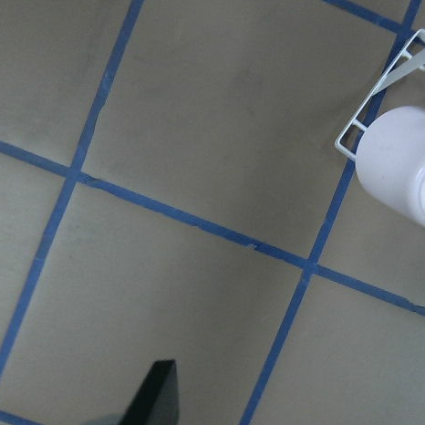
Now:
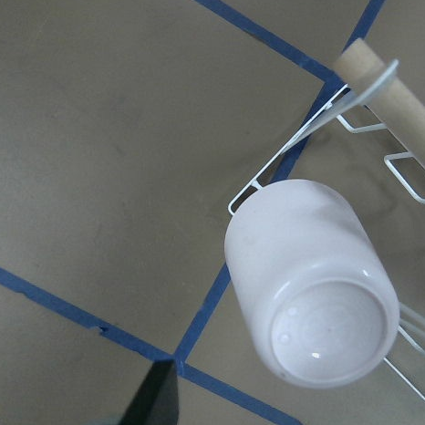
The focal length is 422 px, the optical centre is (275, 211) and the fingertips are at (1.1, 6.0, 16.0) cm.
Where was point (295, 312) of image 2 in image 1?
out of view
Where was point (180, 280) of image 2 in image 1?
[306, 203]
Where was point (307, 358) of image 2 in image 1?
out of view
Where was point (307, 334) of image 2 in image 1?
out of view
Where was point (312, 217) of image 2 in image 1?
out of view
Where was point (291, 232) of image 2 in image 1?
[417, 135]
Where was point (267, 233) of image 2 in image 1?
[399, 141]
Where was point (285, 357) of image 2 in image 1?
out of view
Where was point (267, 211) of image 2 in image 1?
[393, 129]
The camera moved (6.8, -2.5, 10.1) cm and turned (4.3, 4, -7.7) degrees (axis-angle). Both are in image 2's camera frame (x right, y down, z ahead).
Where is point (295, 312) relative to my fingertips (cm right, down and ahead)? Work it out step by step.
Match in image 1: out of view, so can't triangulate
Estimated depth ≈ 15.1 cm
Right of the camera = (x − centre x) × depth / focal length = (295 − 275) × 15.1 / 422 = 0.7 cm
Down from the camera = (y − centre y) × depth / focal length = (312 − 211) × 15.1 / 422 = 3.6 cm
Offset = (right, down, depth) − fingertips = (0.7, 3.6, 15.1) − (1.1, 6.0, 16.0) = (-0.4, -2.4, -0.9) cm
Is that point where the fingertips would close? no
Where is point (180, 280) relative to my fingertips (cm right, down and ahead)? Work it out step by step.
Match in image 1: (306, 203)
Lens distortion: small
Without the rotation = (306, 203) rotated by (-4.3, -4, 7.7) degrees = (275, 237)
Shift in x = 275 − 180 = 95 px
Pixels from centre = 275 − 275 = 0 px
Depth = (focal length × move right − pixels from centre × move ahead) / shift = (422 × 6.8 − 0 × 10.1) / 95 = (2869.6 − 0) / 95 = 2869.6 / 95 = 30.2 cm
Right of the camera = (x − centre x) × depth / focal length = (180 − 275) × 30.2 / 422 = -6.8 cm
Down from the camera = (y − centre y) × depth / focal length = (280 − 211) × 30.2 / 422 = 4.9 cm
Offset = (right, down, depth) − fingertips = (-6.8, 4.9, 30.2) − (1.1, 6.0, 16.0) = (-7.9, -1.1, 14.2) cm
Is that point where the fingertips would close? no
